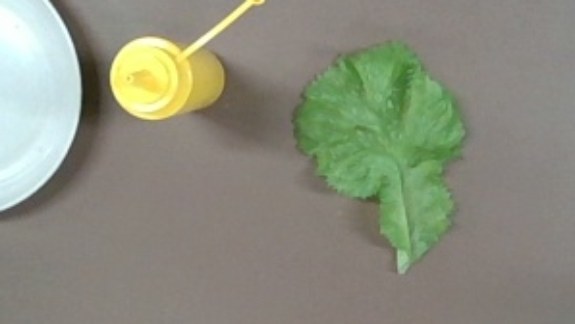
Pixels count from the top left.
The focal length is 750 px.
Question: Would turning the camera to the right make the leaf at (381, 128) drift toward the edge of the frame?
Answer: No.

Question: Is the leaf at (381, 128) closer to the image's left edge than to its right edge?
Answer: No.

